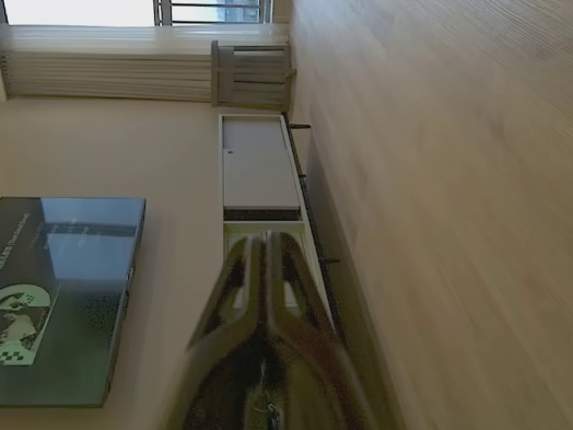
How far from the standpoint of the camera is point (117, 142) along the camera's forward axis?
350.6cm

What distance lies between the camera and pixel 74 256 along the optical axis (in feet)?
7.769

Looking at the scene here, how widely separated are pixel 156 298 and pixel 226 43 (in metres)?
2.237

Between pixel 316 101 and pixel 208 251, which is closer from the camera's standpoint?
pixel 208 251

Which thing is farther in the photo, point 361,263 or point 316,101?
point 316,101

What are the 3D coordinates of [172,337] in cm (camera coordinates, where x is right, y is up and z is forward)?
(-44.3, -47.3, 213.8)

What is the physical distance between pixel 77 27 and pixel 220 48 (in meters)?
1.382

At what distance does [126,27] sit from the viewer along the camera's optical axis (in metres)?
4.254

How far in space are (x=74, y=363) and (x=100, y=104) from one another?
2573mm

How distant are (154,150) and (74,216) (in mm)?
919

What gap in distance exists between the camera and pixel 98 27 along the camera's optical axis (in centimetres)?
426.8

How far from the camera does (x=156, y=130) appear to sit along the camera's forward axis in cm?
364.3

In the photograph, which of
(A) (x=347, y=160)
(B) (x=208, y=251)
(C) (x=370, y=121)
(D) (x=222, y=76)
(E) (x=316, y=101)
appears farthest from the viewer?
(D) (x=222, y=76)

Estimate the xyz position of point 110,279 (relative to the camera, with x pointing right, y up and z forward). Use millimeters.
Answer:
(-726, -268, 2251)

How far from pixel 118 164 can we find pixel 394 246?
6.952 ft

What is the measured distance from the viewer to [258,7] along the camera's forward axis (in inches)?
162.82

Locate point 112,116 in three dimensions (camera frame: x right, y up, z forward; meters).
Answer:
(-1.262, 0.705, 3.832)

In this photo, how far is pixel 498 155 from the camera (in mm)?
1018

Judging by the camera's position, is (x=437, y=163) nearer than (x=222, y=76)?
Yes

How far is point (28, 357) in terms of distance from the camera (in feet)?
6.340

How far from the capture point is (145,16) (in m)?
4.301

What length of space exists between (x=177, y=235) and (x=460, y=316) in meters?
1.743

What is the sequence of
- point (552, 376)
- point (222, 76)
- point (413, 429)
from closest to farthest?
point (552, 376) → point (413, 429) → point (222, 76)
